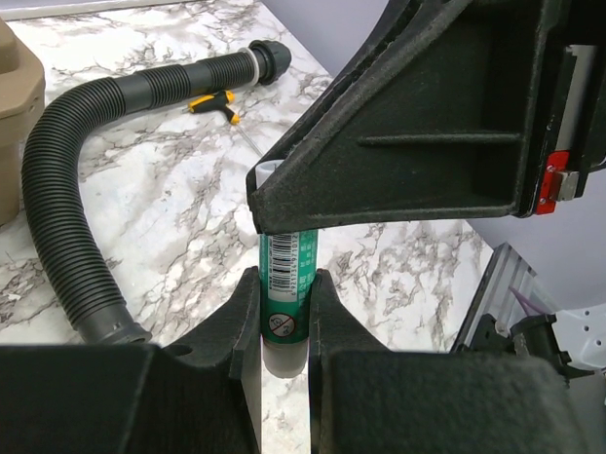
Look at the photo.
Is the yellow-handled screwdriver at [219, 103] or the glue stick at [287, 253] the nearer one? The glue stick is the nearer one.
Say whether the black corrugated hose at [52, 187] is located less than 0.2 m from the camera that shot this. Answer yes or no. No.
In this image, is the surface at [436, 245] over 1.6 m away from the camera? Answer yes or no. No.
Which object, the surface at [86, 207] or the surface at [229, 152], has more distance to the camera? The farther one is the surface at [229, 152].
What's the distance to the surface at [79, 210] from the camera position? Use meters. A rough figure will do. About 0.36 m from the camera.
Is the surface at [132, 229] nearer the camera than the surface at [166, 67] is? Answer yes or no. Yes.
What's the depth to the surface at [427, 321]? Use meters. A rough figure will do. 0.57 m or so.
